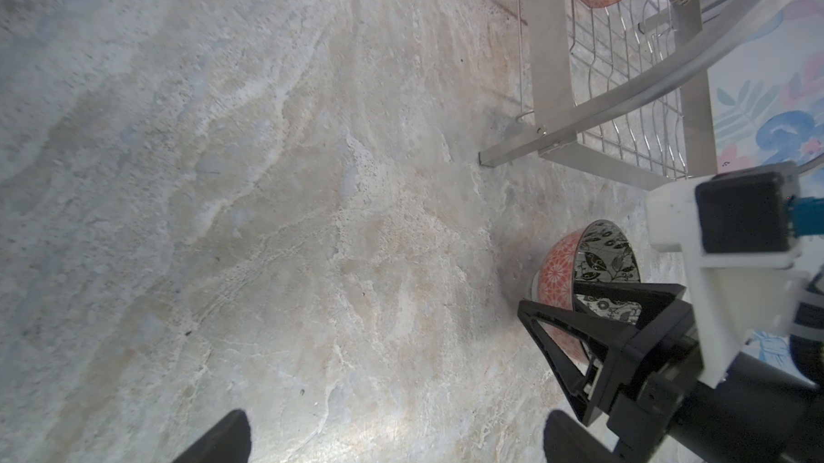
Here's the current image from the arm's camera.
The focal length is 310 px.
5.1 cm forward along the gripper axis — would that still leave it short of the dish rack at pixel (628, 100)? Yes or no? Yes
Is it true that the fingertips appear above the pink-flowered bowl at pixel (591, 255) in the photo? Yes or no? No
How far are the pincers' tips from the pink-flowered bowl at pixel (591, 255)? About 27.6 cm
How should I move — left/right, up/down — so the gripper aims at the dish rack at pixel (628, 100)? Right: 13.0 cm, then up: 8.1 cm
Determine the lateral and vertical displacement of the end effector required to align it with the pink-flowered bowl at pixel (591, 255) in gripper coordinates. Right: 18.6 cm, then down: 4.9 cm
